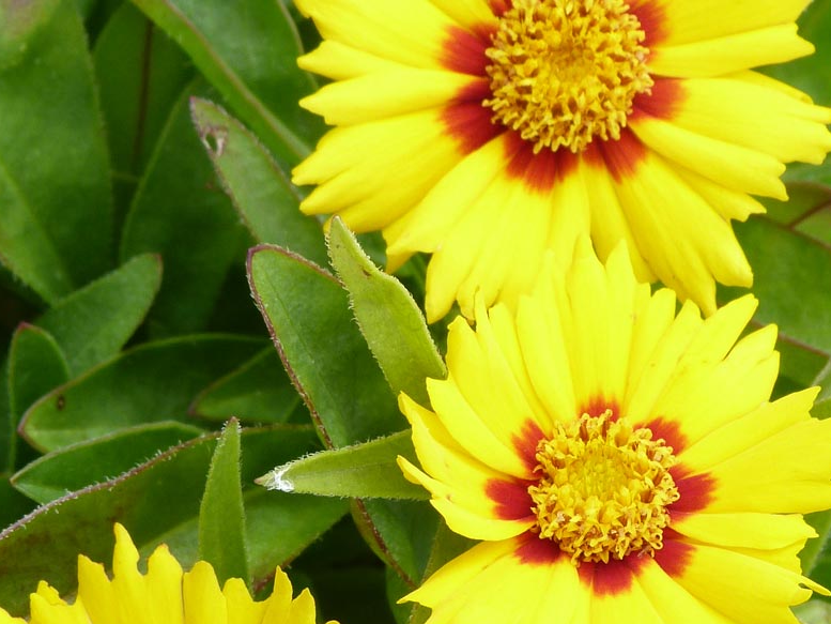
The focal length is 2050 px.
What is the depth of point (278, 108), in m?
0.221
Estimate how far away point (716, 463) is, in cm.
18.1
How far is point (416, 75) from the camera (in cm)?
19.0
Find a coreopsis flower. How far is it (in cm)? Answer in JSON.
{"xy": [619, 482], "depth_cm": 17.9}
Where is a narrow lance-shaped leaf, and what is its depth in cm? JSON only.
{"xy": [181, 225], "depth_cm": 22.5}
